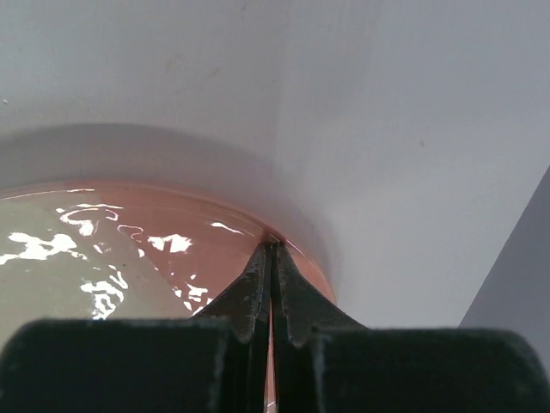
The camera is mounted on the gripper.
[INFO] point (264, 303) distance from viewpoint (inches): 3.5
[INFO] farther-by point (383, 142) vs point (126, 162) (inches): 1.0
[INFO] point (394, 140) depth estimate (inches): 5.9
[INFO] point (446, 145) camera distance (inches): 6.3
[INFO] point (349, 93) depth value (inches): 5.3
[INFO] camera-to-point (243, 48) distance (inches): 4.6
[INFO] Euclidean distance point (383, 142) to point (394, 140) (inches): 0.2
